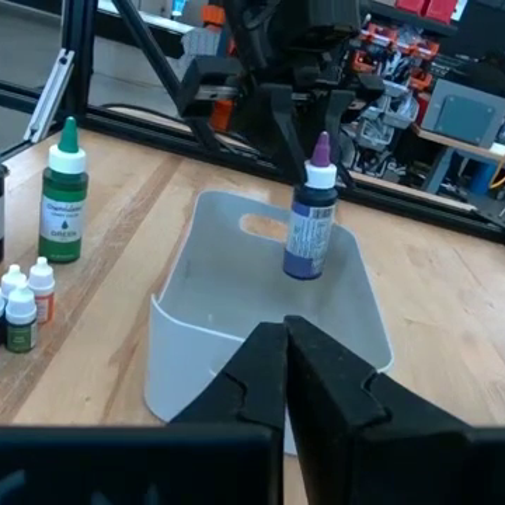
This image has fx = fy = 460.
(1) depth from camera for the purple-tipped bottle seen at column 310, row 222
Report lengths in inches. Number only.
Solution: 14.0
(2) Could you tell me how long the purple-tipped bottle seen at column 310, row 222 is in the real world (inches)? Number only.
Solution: 4.5
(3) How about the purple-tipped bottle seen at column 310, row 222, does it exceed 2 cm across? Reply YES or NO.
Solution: YES.
